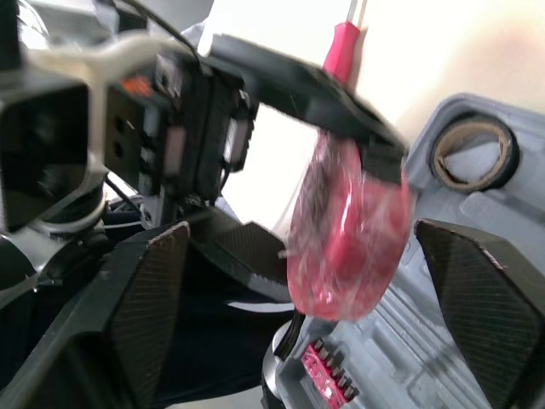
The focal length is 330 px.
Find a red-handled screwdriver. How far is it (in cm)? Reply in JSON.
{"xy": [345, 43], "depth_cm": 27.3}
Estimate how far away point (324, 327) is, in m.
0.249
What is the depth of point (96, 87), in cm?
11.9
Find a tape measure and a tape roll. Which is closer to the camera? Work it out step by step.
Tape measure: pixel (345, 231), depth ≈ 8.4 cm
Tape roll: pixel (473, 153), depth ≈ 18.4 cm
Comparison: 8.4 < 18.4
Answer: tape measure
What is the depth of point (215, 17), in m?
0.540
